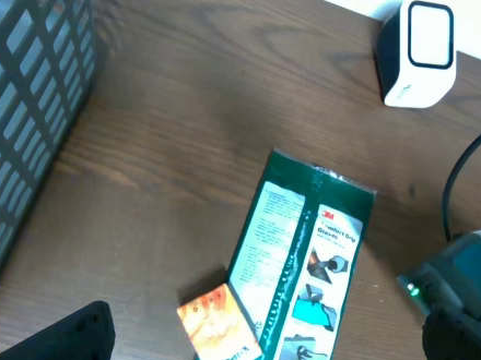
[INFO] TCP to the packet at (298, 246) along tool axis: 10.5 inches
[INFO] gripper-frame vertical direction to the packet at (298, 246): down
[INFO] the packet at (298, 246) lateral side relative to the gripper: right
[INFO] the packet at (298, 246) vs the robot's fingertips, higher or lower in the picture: higher
